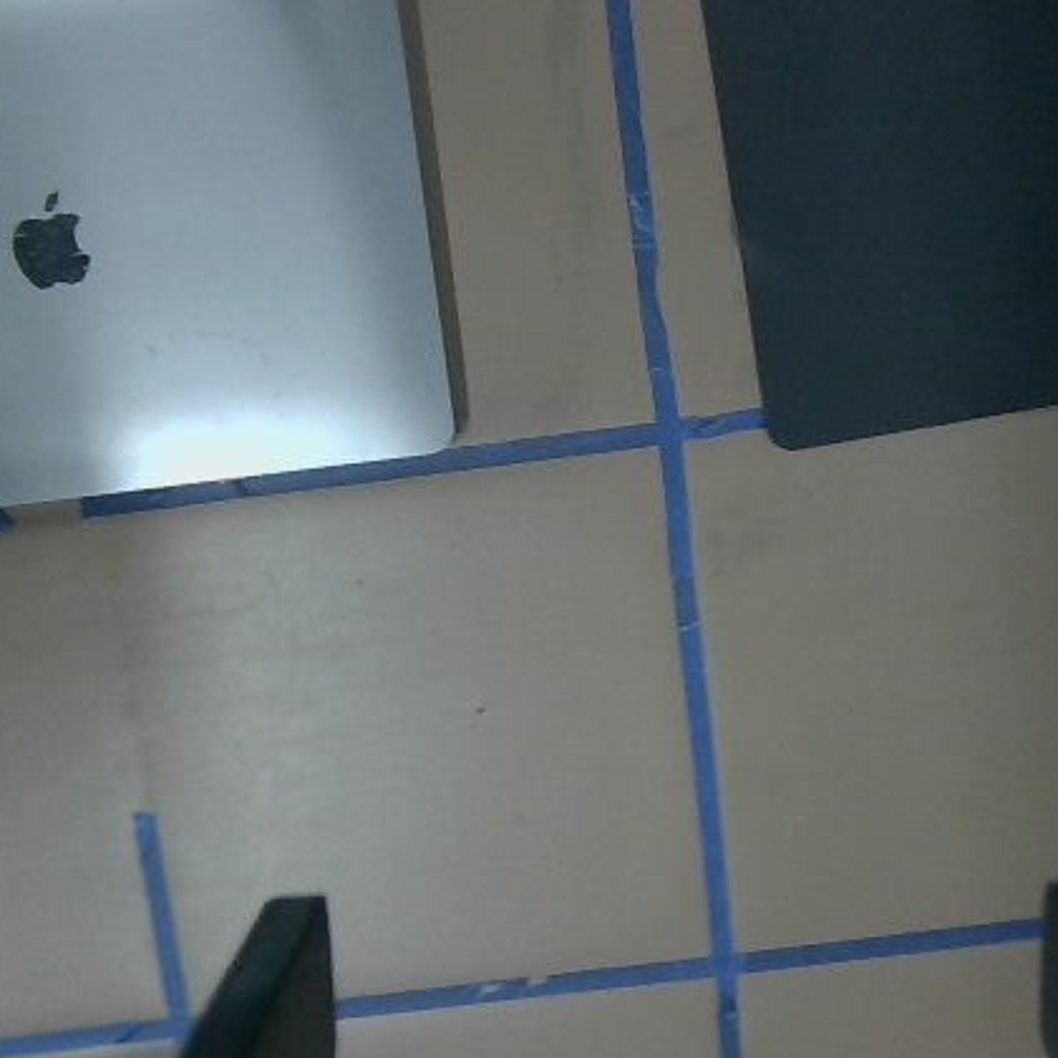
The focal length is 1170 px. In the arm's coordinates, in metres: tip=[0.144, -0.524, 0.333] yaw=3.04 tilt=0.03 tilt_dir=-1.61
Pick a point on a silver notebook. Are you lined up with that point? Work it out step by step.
Silver notebook: at (107, 215)
Spot straight below the gripper: (629, 579)
Gap right in the image ≈ -0.204 m
Gap up in the image ≈ 0.152 m
Image right, in the arm's axes = (cos(yaw), sin(yaw)) = (cos(3.04), sin(3.04)) = (-0.995, 0.101)
Image up, in the arm's axes = (-sin(yaw), cos(yaw)) = (-0.101, -0.995)
Move = gap right * image right + gap up * image up = -0.204 * (-0.995, 0.101) + 0.152 * (-0.101, -0.995) = (0.188, -0.172) m
New position = tip + move = (0.144, -0.524) + (0.188, -0.172) = (0.332, -0.696) m
Distance to move = sqrt(0.188^2 + (-0.172)^2) = 0.255 m
Lined up (within 0.02 m)? 0.255 >= 0.02, so no
